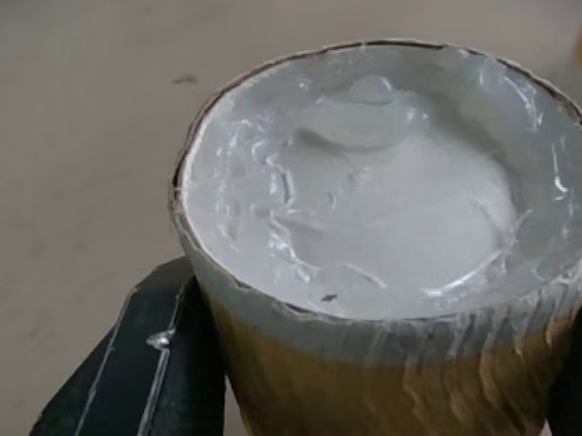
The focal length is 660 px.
The spot at (x=245, y=129) or the spot at (x=446, y=324): which one is nearer the camera?
spot at (x=446, y=324)
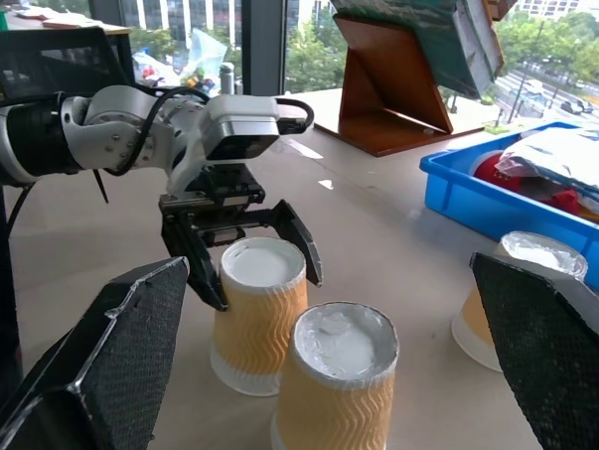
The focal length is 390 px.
The spot at (x=368, y=138) or the spot at (x=522, y=156): which one is nearer the camera?
spot at (x=522, y=156)
